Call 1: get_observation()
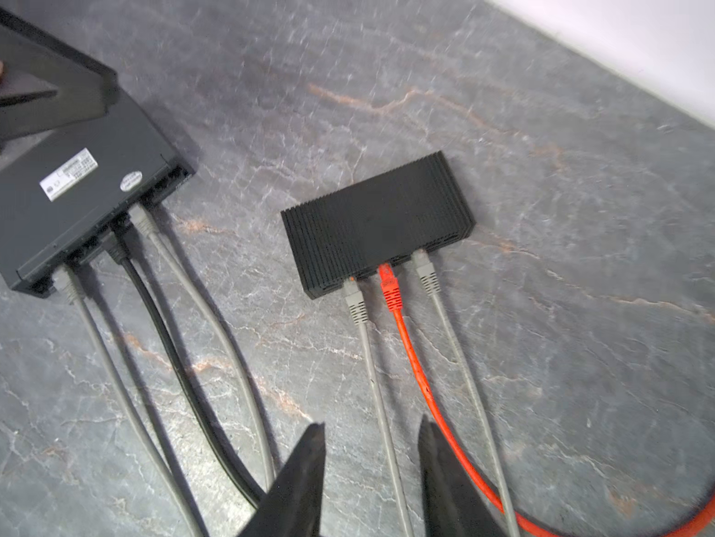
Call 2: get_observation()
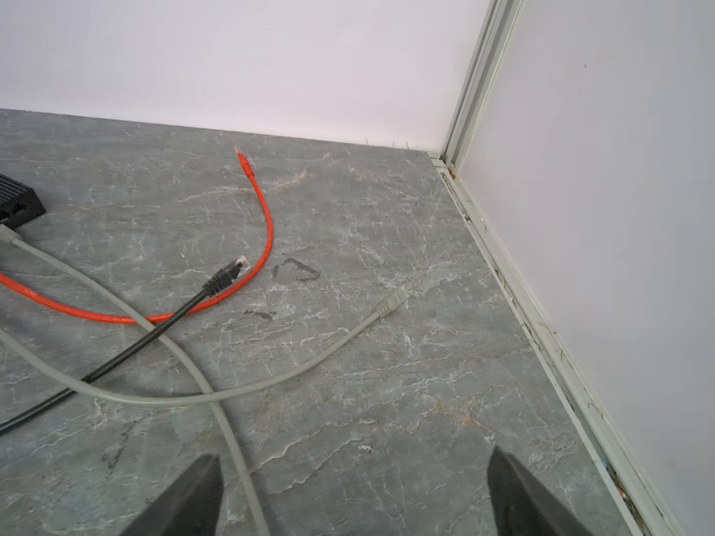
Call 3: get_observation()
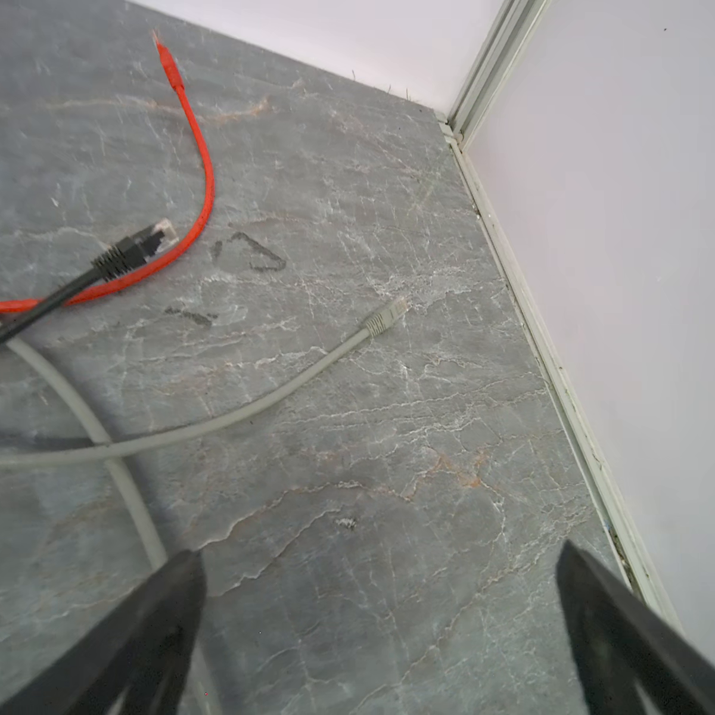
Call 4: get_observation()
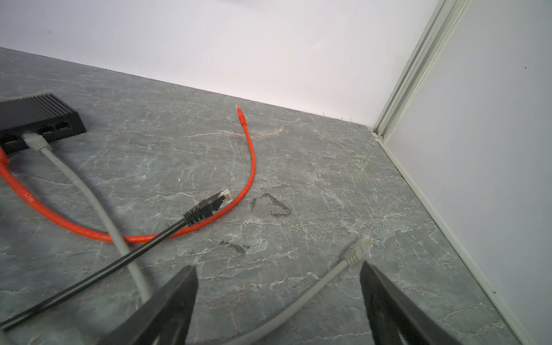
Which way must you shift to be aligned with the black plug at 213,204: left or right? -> left
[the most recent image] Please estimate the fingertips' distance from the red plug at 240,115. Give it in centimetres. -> 27.6
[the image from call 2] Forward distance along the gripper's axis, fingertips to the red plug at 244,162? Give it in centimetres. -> 38.8
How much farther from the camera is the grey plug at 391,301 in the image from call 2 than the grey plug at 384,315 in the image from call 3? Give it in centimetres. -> 5.4
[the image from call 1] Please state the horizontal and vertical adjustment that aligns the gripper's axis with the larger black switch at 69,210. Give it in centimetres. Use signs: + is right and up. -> (-24.6, 1.0)
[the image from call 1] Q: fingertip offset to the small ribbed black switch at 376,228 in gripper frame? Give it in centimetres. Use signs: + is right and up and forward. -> (0.7, 0.3, 16.2)
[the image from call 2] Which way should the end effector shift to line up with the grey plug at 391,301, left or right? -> right
